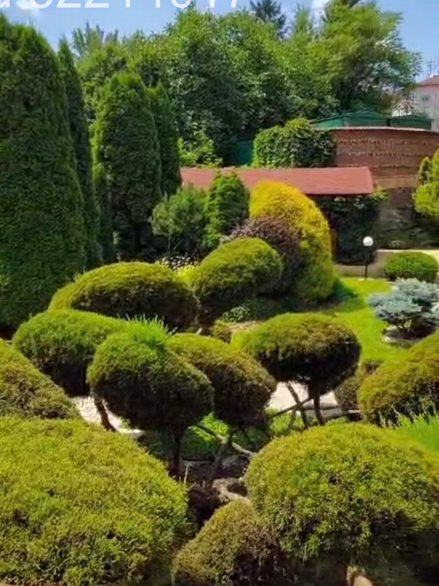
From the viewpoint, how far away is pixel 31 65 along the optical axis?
14.5 feet

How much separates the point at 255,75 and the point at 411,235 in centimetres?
230

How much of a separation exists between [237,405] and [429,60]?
1.33 metres

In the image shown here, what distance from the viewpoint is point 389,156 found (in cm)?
657

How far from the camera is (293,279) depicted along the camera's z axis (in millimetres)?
6634

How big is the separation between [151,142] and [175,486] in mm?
5951

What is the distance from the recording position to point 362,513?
1324 millimetres

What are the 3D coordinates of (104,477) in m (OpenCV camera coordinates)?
(-0.22, 0.35, 1.27)

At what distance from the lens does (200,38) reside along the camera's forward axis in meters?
4.69

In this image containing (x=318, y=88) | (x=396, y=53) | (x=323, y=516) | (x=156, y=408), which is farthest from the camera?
(x=318, y=88)

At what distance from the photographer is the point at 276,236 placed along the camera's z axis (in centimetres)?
669

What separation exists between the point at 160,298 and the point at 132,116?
4598 mm

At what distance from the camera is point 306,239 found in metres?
6.80

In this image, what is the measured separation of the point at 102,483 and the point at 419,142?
11.1 ft

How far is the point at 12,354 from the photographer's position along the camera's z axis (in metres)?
1.85

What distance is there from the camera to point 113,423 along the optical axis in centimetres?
306

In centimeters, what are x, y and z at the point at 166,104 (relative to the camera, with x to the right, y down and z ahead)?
(-57, -203, 710)

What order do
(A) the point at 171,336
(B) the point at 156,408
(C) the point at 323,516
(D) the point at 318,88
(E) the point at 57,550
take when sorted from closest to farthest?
(E) the point at 57,550
(C) the point at 323,516
(B) the point at 156,408
(A) the point at 171,336
(D) the point at 318,88

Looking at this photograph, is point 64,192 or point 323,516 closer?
point 323,516

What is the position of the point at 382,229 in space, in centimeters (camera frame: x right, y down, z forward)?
(186, -73, 755)

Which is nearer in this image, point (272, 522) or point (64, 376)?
point (272, 522)

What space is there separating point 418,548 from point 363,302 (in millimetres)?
5361

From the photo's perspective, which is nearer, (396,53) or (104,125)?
(396,53)
